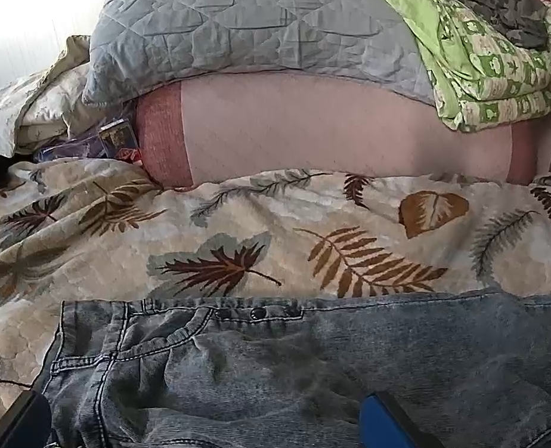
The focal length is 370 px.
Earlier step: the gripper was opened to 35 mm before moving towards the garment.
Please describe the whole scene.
A dark grey denim garment is spread out on a cream cover with a brown and grey leaf pattern. Behind it is a long pink cushion with darker reddish ends, with a grey quilted item and a green patterned cloth on top. The tips of a gripper show at the bottom edge.
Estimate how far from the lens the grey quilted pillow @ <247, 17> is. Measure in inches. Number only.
20.3
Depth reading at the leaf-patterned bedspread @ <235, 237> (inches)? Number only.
18.0
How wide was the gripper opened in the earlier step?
It was opened to 35 mm.
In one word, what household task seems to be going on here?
Folding
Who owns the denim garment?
The photo doesn't show who owns it, so I can't tell.
